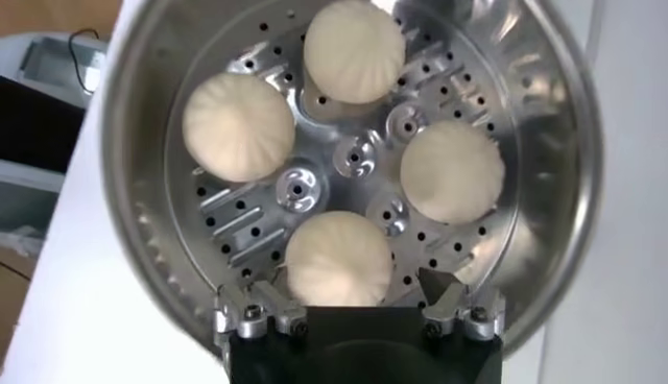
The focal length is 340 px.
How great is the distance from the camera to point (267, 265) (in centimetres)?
26.5

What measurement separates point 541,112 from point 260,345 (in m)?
0.241

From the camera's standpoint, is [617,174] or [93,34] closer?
[617,174]

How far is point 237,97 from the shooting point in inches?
8.60

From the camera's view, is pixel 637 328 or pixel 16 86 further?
pixel 16 86

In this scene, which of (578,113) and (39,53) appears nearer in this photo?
(578,113)

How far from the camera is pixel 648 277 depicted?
1.082 feet

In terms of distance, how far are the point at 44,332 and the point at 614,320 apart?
60.2 cm

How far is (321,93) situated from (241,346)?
193mm

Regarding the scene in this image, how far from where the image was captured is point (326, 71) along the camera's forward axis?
9.65 inches

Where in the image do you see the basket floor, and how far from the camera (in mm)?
[353, 159], 269 mm

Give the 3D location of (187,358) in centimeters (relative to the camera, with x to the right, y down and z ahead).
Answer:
(-16.8, 18.4, 37.8)

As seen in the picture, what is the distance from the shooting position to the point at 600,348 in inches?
14.15

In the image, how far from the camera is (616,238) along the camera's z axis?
372mm

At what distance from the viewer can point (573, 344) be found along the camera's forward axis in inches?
15.40

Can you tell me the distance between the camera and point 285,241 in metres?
0.260

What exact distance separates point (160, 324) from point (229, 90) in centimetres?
29.3

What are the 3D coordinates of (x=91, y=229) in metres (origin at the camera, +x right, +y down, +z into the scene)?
(-0.277, 0.040, 0.381)
